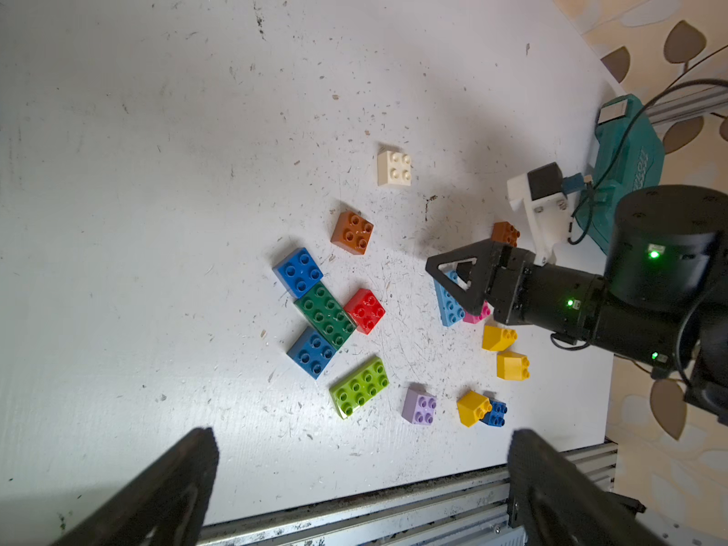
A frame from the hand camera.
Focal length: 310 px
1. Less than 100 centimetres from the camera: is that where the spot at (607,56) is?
yes
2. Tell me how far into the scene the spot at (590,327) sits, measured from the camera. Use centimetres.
24.8 centimetres
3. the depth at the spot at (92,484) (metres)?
0.216 metres
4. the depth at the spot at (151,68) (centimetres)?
22.6 centimetres
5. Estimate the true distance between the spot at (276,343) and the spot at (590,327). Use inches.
10.5 inches
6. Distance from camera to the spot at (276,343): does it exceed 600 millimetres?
no
